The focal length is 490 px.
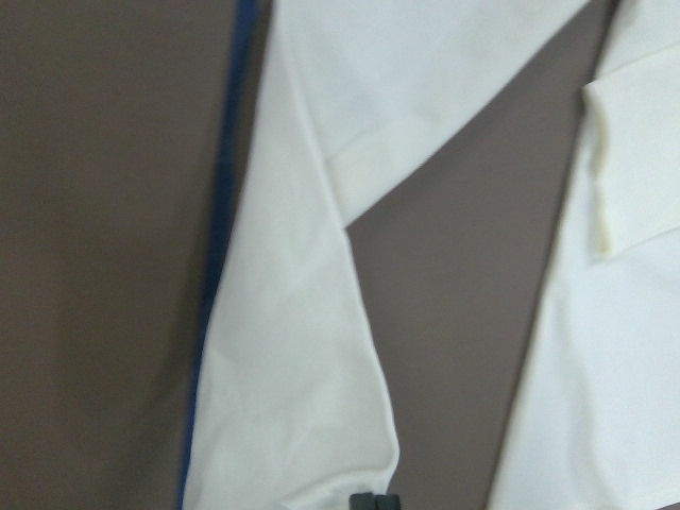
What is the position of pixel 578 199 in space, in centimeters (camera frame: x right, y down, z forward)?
(14.9, -3.7, 30.9)

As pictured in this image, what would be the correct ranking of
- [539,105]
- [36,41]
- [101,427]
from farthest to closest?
1. [539,105]
2. [101,427]
3. [36,41]

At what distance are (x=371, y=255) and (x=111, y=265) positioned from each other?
0.13m

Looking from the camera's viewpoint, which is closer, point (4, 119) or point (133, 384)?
point (4, 119)

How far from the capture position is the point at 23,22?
20.6 centimetres

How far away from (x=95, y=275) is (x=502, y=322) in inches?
9.48

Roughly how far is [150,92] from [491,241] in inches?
8.09

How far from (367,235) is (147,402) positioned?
148mm

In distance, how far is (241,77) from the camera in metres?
0.24

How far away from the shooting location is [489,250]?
303 mm

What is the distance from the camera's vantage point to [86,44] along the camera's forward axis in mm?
217

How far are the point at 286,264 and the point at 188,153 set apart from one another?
72 mm

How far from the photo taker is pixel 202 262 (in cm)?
25.4

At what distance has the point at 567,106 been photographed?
0.962ft

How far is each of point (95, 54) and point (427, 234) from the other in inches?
7.40

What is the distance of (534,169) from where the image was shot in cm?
29.8

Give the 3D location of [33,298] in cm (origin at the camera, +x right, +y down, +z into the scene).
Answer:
(-14.6, 1.9, 23.4)

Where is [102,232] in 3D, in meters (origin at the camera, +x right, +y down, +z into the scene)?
(-0.114, -0.012, 0.237)

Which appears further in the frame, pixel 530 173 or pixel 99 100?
pixel 530 173

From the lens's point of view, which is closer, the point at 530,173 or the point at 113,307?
the point at 113,307

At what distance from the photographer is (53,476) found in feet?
0.85

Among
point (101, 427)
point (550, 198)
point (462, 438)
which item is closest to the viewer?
point (101, 427)

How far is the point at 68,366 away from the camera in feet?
0.81
